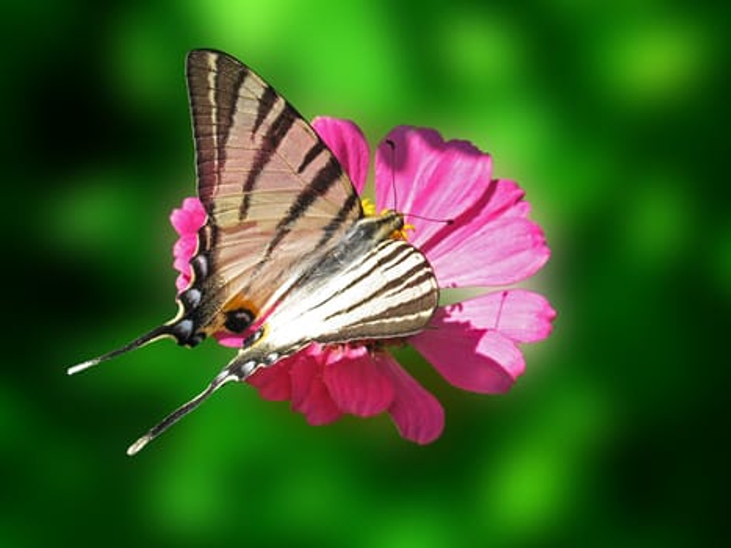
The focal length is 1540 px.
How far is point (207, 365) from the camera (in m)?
0.252
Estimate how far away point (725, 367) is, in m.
0.260
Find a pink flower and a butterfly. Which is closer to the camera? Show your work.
Pink flower: at (456, 265), depth ≈ 26.4 cm
Butterfly: at (279, 238), depth ≈ 23.6 cm
Comparison: 23.6 < 26.4
Answer: butterfly
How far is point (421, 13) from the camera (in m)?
0.278
